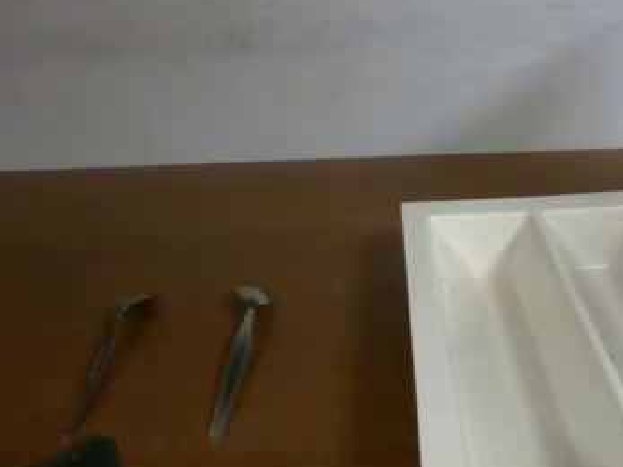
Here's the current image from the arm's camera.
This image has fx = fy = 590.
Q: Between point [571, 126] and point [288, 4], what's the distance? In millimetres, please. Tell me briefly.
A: The 3D distance between point [571, 126] and point [288, 4] comes to 307 mm.
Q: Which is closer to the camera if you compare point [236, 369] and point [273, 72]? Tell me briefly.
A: Between point [236, 369] and point [273, 72], the one more in the foreground is point [236, 369].
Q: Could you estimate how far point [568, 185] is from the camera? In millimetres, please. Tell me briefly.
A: Looking through the camera, point [568, 185] is about 516 mm away.
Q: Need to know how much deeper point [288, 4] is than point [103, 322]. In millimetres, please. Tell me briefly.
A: Taking point [103, 322] as the reference, point [288, 4] is farther away by 141 mm.
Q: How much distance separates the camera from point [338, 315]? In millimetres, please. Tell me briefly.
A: Looking through the camera, point [338, 315] is about 398 mm away.
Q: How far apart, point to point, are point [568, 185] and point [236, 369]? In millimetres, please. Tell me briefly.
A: Taking depth into account, point [568, 185] and point [236, 369] are 345 mm apart.
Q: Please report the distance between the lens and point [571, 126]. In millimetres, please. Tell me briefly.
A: The z-distance from the camera to point [571, 126] is 574 mm.
